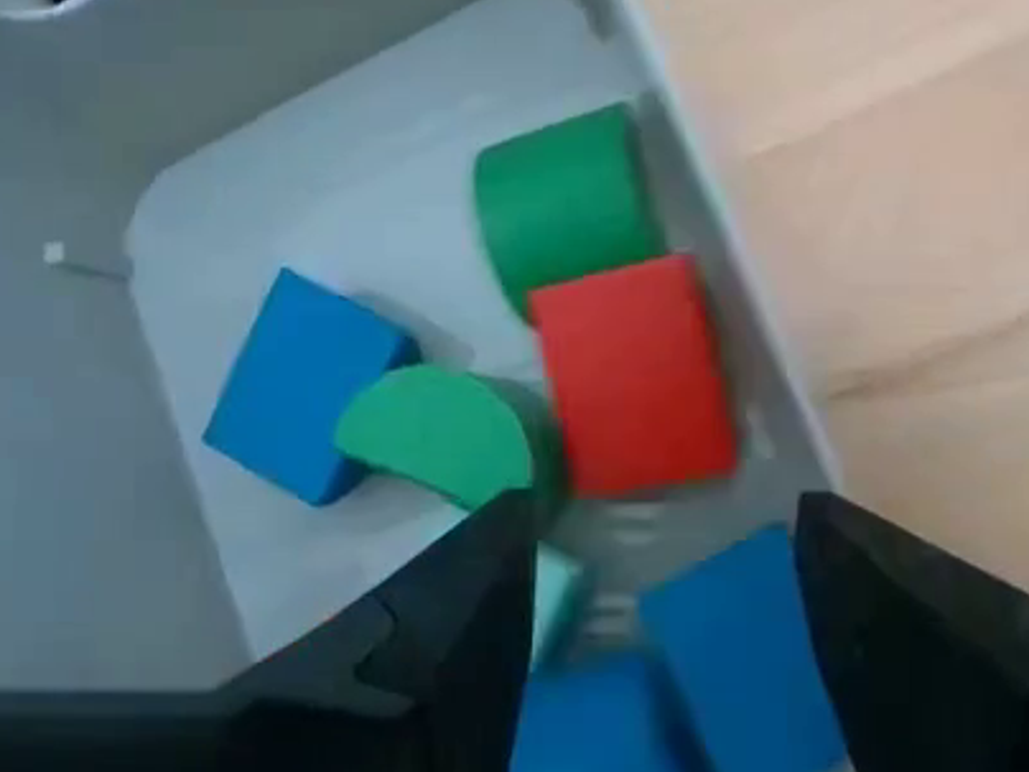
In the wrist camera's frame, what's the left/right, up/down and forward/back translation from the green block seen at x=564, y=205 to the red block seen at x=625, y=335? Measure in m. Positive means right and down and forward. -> [+0.011, +0.023, -0.006]
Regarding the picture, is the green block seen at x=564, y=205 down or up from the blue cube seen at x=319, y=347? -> up
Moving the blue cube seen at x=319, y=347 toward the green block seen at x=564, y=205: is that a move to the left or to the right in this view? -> right
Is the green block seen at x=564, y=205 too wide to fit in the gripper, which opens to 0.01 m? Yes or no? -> yes
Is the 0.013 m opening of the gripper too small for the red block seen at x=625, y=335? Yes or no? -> yes
